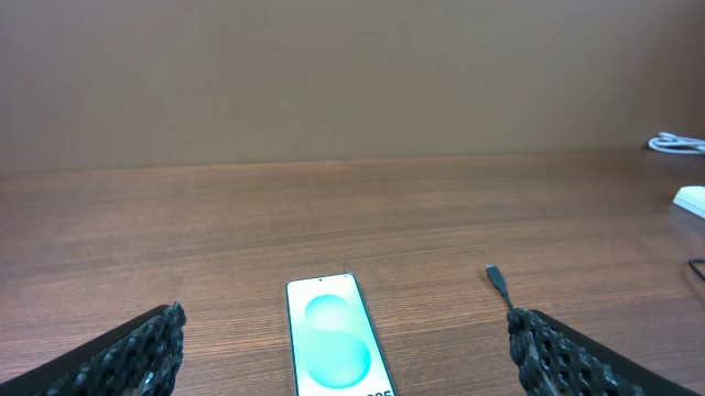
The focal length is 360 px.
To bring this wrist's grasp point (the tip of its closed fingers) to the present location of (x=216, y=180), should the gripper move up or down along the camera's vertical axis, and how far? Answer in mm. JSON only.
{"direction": "up", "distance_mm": 61}

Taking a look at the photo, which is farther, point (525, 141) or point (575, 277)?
point (525, 141)

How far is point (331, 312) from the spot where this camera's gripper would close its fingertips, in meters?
0.233

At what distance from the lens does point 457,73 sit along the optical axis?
599mm

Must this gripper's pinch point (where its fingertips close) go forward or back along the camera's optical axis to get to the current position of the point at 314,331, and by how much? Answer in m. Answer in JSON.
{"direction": "forward", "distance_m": 0.204}

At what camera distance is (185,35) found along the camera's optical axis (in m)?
0.493

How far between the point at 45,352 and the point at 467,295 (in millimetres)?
364

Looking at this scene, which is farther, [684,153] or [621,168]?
[684,153]

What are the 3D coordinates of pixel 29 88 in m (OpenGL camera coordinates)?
(-0.446, 0.153, -0.487)

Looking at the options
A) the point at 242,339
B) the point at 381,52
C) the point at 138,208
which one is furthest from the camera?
the point at 381,52

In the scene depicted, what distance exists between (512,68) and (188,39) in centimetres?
52.0

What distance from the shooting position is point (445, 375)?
276 millimetres

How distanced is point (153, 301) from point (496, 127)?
61.0 centimetres

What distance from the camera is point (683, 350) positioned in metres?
0.307

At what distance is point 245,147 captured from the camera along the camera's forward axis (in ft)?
1.936

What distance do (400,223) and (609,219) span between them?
29.8 centimetres

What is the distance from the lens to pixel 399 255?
1.323 feet

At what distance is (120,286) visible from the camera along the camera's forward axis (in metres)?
0.343

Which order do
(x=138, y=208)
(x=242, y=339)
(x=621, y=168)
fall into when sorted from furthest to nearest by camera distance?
(x=621, y=168)
(x=138, y=208)
(x=242, y=339)

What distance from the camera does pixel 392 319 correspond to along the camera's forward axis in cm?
32.3

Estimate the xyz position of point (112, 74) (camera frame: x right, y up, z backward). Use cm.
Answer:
(-33.9, 17.6, -49.8)

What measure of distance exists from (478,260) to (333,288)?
0.563 feet

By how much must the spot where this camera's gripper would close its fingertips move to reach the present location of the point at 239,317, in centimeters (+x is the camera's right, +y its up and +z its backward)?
(-10.0, -7.2, -22.1)

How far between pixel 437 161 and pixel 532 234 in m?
0.235

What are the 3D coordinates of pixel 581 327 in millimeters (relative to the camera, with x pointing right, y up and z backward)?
(208, -117, -323)

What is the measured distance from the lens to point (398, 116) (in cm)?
61.6

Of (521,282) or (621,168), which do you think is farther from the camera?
(621,168)
